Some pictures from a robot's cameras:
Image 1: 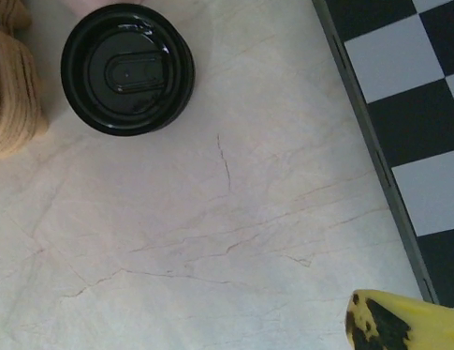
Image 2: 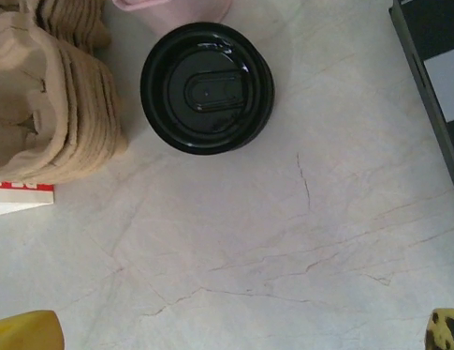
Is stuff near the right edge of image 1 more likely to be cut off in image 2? Yes
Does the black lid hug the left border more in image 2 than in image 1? No
